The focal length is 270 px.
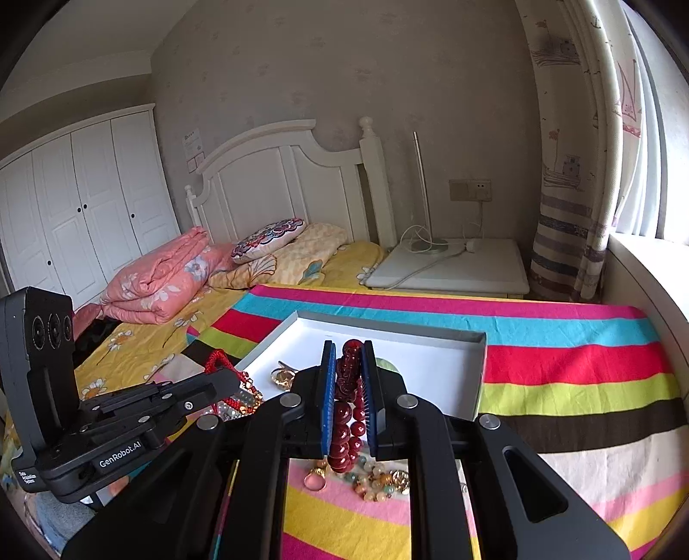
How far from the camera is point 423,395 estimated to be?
25.9 centimetres

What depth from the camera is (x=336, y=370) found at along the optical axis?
0.371 feet

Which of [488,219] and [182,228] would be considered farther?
[182,228]

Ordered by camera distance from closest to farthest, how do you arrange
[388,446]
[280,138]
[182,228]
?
[388,446], [280,138], [182,228]

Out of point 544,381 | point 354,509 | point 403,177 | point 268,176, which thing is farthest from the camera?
point 268,176

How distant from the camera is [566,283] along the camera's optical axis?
574mm

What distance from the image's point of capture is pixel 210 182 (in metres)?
1.518

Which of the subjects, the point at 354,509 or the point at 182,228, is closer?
the point at 354,509

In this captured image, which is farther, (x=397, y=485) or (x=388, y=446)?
(x=397, y=485)

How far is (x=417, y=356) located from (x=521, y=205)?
899 millimetres

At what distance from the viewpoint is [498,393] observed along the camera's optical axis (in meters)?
0.234

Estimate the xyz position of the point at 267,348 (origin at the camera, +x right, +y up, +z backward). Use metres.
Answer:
(-0.116, -0.092, -0.369)

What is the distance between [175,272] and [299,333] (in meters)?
0.944

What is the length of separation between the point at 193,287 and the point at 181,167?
1.264 m

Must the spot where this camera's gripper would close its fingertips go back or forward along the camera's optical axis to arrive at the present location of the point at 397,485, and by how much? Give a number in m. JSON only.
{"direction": "forward", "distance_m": 0.047}

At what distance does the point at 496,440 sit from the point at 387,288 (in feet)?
2.518

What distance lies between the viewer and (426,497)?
0.043m

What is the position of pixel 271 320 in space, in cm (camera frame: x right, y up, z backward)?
(-13.7, -6.5, -47.2)

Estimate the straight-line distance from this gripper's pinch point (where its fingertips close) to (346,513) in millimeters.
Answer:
159

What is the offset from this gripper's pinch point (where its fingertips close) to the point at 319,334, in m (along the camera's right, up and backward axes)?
(-0.042, -0.039, -0.270)

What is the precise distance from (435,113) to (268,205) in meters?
0.973

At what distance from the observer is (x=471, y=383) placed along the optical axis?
0.251 meters

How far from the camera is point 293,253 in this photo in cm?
103.3

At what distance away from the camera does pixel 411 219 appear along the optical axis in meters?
1.098

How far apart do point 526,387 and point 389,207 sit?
37.95 inches

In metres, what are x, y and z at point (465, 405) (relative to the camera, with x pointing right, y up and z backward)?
(0.120, -0.121, -0.229)

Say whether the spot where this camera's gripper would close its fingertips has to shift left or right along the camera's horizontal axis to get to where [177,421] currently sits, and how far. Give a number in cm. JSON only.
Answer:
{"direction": "left", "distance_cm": 9.2}
